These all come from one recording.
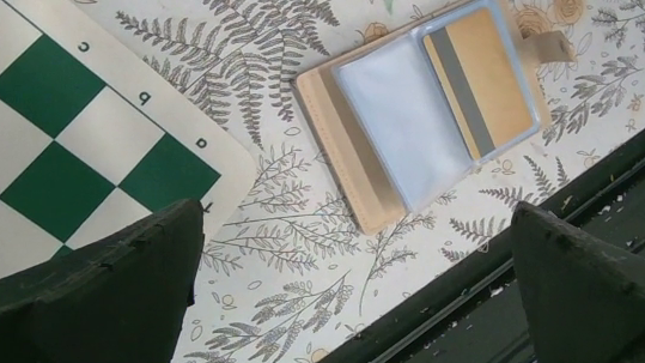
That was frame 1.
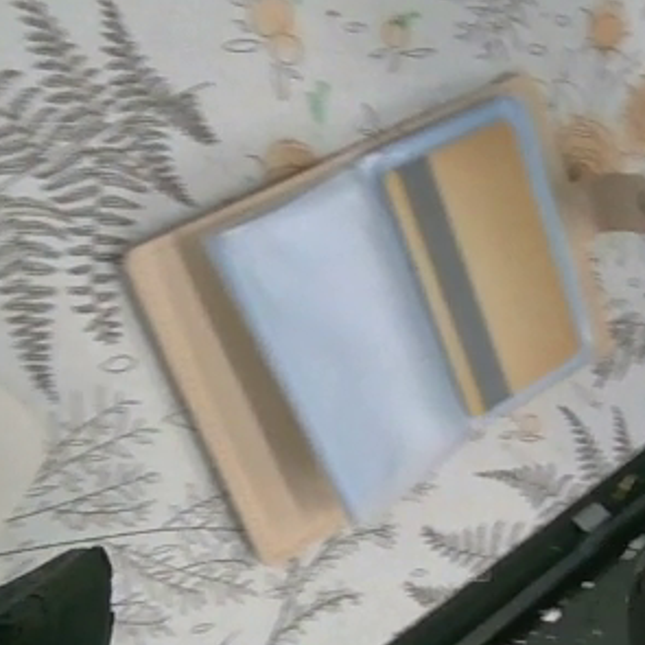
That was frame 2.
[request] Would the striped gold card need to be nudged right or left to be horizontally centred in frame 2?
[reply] left
